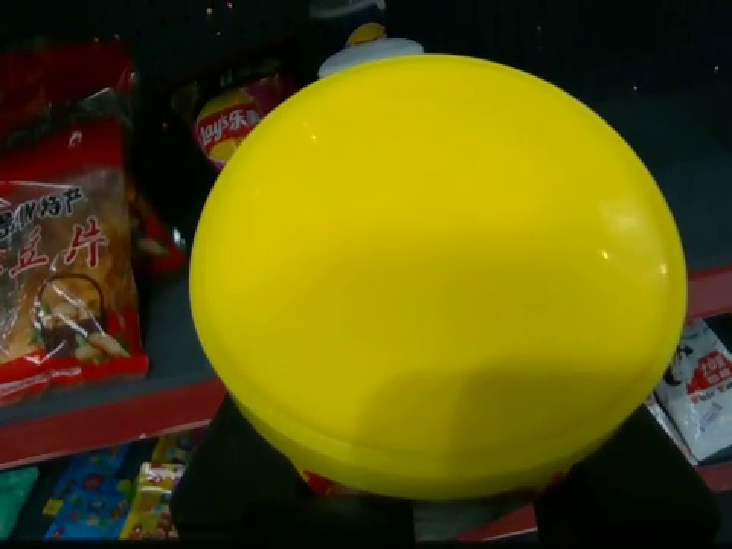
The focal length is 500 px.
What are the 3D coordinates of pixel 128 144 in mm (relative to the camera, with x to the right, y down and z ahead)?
(-256, -141, 544)

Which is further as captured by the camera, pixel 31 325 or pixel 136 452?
pixel 136 452

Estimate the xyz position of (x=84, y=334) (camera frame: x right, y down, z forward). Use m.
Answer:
(-0.253, 0.055, 0.451)

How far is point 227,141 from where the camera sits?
0.51 metres

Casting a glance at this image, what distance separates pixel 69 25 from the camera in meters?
0.53

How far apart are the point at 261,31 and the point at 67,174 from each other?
249 millimetres

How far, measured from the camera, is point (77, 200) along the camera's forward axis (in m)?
0.49

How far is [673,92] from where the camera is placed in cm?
58.4

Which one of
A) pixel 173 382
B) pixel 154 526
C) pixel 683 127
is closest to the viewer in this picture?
pixel 173 382

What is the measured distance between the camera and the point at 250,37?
0.54 m

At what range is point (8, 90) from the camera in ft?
1.81

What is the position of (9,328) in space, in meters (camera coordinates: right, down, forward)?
(-0.336, 0.051, 0.473)

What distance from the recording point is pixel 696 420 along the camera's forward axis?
0.69 m

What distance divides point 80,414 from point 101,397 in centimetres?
2.2

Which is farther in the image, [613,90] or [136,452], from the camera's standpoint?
[136,452]

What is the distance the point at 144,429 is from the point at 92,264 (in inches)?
6.35

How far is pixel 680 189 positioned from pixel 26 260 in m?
0.64

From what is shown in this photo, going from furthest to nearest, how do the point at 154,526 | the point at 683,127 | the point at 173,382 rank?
the point at 154,526 > the point at 683,127 > the point at 173,382

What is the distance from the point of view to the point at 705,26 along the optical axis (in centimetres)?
57.0

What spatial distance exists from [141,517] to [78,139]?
588 millimetres

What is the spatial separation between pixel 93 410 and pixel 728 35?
2.590ft

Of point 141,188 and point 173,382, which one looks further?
point 141,188

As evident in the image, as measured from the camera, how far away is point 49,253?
47.5 cm
